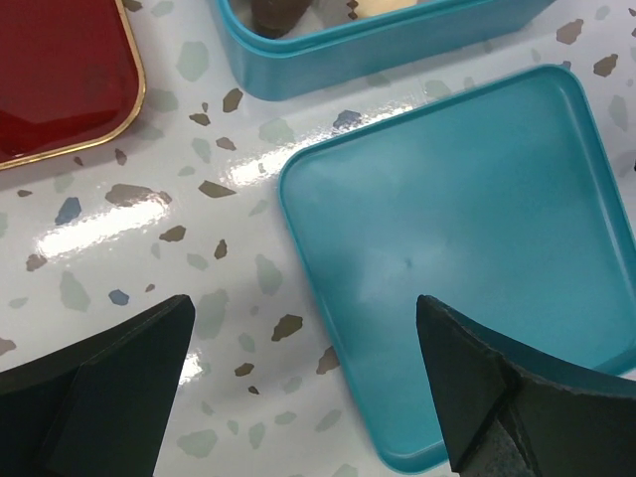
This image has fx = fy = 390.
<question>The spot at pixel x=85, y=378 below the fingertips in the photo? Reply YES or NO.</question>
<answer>YES.</answer>
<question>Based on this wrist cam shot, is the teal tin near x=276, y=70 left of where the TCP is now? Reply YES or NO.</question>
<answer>YES.</answer>
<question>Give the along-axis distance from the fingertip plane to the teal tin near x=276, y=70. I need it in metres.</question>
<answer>0.085m.</answer>
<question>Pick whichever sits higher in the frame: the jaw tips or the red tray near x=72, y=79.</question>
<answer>The red tray near x=72, y=79.</answer>
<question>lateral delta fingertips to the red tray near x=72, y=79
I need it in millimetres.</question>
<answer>Left: 114mm.</answer>
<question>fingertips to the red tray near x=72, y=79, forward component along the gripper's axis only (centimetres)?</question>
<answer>10.4cm.</answer>
